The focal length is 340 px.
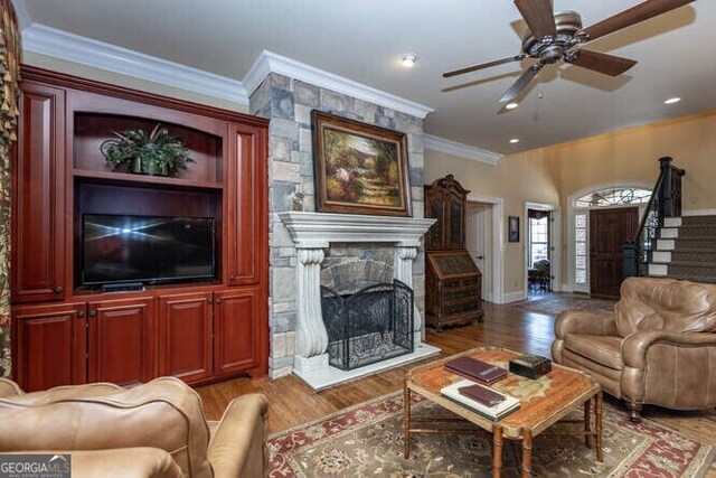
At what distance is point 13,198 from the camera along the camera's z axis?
221 cm

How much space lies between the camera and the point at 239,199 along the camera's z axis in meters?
3.05

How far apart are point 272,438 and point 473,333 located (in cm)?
328

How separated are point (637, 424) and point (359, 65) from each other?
3.56m

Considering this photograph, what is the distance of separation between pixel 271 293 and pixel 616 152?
7.73 metres

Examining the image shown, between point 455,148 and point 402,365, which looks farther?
point 455,148

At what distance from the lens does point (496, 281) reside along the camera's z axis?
6.58m

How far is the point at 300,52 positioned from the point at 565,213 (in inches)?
292

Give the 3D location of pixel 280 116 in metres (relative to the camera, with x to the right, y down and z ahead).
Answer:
(-0.73, -1.14, 3.15)

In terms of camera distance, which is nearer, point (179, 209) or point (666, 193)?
point (179, 209)

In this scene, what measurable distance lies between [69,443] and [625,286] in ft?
12.6

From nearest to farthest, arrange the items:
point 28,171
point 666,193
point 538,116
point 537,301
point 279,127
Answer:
point 28,171
point 279,127
point 538,116
point 666,193
point 537,301

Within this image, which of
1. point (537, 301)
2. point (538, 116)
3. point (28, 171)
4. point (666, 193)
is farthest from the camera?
point (537, 301)

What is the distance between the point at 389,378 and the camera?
308cm

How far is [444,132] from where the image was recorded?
5.10 metres

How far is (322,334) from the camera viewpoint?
3234 mm

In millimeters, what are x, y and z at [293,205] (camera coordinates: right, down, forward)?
(-604, -315, 3164)

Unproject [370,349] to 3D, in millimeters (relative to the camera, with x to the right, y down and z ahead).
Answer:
(139, 1194, 3631)

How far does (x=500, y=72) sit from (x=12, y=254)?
164 inches

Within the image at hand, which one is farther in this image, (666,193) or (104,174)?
(666,193)

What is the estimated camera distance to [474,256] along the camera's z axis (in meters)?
6.80

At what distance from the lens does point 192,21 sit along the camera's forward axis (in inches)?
98.9

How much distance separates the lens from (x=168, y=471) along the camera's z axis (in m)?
0.68
